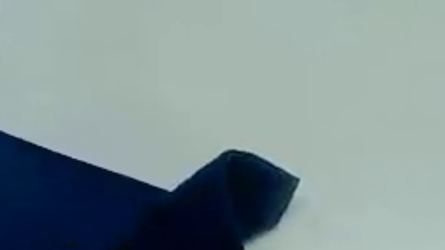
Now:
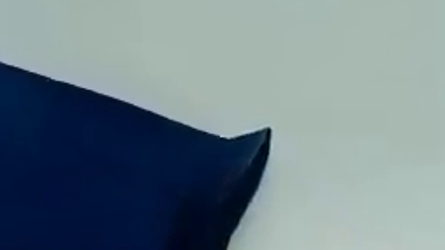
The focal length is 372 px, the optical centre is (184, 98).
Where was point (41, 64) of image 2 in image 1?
[50, 132]
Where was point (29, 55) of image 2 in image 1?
[36, 121]
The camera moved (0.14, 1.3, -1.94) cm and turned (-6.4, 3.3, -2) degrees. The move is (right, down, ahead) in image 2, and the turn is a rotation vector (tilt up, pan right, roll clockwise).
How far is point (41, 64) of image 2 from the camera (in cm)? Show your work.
In image 1: (50, 132)
Lens distortion: too large to triangulate
Depth ≈ 18.6 cm
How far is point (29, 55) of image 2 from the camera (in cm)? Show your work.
In image 1: (36, 121)
Lens distortion: too large to triangulate
Depth ≈ 18.9 cm
